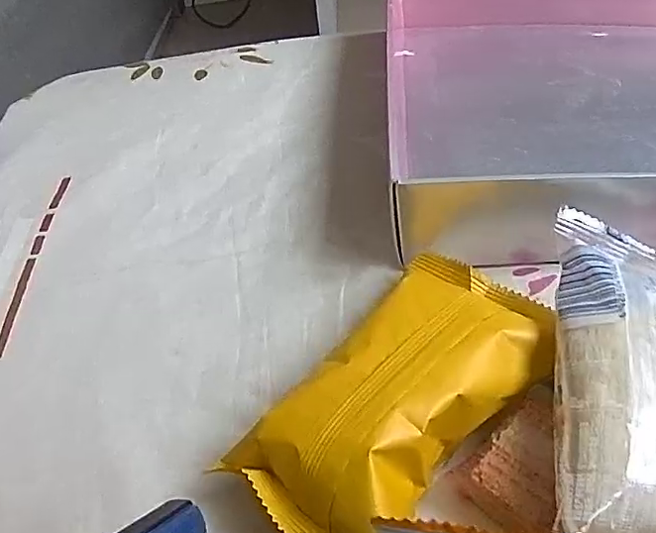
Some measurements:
### Is pixel <270, 530> less than 10 cm away from where the picture was taken? Write 1 for yes and 0 for no.
0

### Depth to pixel <406, 206>, please. In centimeters, please. Just the number.
26.9

### Measure how far pixel <269, 20> and pixel <225, 397> are from each other. In centimeters, please. Just the number.
92.1

